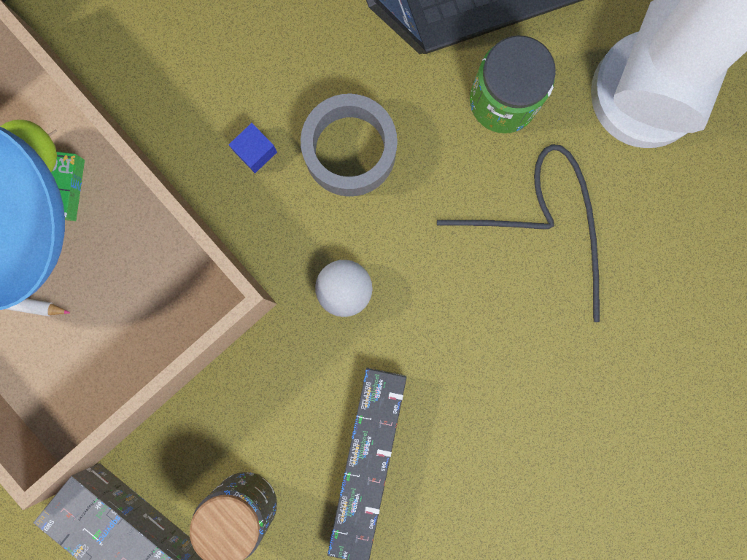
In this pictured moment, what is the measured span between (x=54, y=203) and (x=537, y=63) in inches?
18.87

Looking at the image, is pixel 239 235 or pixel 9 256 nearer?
pixel 9 256

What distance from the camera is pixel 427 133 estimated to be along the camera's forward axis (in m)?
0.969

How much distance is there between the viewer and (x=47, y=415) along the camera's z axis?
3.098 feet

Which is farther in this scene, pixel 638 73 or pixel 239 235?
pixel 239 235

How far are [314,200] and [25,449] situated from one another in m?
0.398

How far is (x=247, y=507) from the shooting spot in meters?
0.802

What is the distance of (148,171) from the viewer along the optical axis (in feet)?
2.771

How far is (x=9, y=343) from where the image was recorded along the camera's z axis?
95.0 centimetres

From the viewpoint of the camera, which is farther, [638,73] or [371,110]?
[371,110]

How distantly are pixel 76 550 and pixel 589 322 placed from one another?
576 mm

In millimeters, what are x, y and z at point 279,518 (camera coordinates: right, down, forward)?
(-101, 256, 940)

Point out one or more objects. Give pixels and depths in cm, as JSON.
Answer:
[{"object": "ball", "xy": [343, 288], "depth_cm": 89.6}]

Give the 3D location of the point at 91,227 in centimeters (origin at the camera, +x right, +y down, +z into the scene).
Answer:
(-30.9, -5.7, 95.9)

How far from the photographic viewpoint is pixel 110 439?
0.864m

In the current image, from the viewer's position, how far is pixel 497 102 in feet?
2.872

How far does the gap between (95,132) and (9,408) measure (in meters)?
0.314

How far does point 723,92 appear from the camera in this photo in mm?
972
